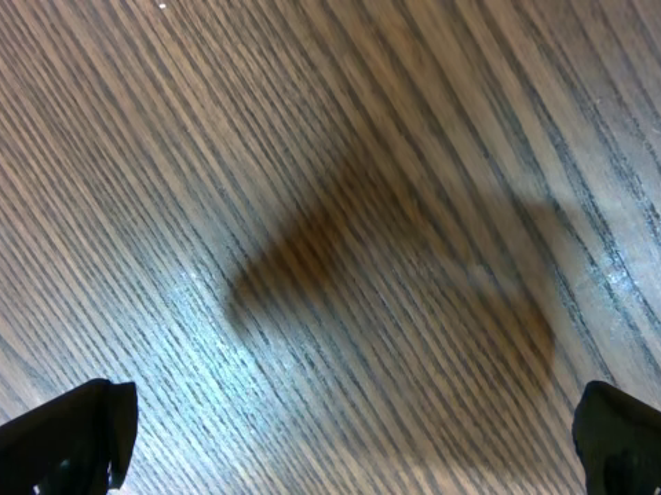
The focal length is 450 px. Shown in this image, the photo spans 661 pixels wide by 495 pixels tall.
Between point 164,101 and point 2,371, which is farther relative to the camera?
point 2,371

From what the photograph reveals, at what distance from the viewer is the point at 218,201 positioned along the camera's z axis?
4.54 inches

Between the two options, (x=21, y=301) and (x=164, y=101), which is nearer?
(x=164, y=101)

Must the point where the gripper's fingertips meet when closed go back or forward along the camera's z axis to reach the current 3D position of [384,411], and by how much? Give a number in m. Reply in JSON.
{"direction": "forward", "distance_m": 0.026}

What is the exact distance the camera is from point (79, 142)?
0.118 meters

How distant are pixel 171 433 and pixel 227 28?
115mm

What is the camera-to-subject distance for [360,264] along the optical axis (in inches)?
4.44

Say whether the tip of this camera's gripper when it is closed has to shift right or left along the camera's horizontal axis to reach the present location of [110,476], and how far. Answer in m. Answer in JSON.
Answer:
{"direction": "left", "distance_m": 0.046}

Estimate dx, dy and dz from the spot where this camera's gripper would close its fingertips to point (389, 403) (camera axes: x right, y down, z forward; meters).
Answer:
(0.016, 0.008, 0.025)

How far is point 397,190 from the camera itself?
10.7cm

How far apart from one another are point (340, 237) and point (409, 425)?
0.181ft

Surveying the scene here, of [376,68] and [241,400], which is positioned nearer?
[376,68]

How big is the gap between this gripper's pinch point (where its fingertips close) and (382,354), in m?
0.027

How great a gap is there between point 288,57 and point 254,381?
86mm

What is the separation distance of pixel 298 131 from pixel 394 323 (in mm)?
54

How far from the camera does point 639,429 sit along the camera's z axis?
0.073 metres

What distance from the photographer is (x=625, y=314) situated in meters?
0.105

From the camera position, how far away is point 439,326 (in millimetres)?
113

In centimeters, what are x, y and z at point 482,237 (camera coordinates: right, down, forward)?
(3.6, -0.2, 10.6)

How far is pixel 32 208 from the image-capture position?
0.125m

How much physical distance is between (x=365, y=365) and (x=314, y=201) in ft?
0.149

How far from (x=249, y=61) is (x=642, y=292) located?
10.7cm

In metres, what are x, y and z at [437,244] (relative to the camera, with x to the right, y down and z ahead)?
(0.026, -0.001, 0.108)

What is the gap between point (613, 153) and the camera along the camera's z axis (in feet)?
0.319

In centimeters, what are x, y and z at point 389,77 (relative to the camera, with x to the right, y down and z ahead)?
(1.3, -3.9, 10.2)
